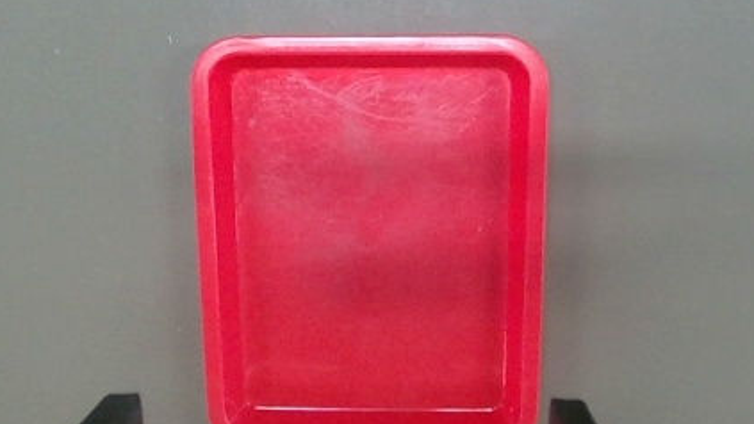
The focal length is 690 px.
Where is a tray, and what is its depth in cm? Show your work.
Pixel: (371, 168)
Edges: (200, 244), (542, 244)
Apparent span = 542 - 200 = 342 px
True span ≈ 26.5 cm
Distance from the camera = focal length * true span / apparent span = 690 * 26.5 / 342 = 53.5 cm
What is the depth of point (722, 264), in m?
0.56
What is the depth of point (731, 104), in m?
0.54
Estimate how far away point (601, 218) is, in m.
0.55
